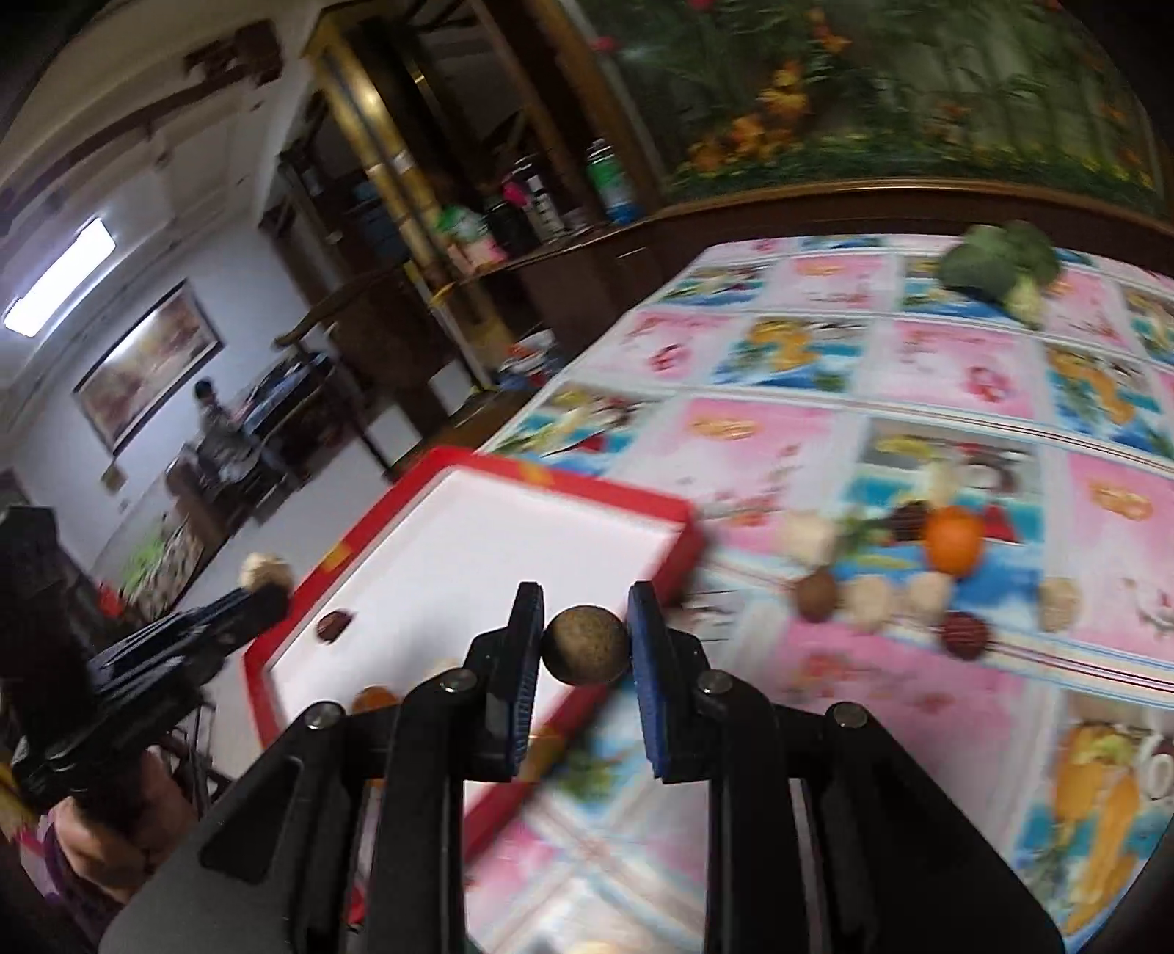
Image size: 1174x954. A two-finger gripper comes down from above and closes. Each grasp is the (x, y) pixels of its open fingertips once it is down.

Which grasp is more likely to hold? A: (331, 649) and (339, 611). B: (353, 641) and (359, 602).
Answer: A

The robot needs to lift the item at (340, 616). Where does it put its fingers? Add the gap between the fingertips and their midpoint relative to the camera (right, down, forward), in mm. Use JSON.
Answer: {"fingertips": [[307, 663], [365, 594]], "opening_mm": 74, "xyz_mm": [-184, 109, 290]}

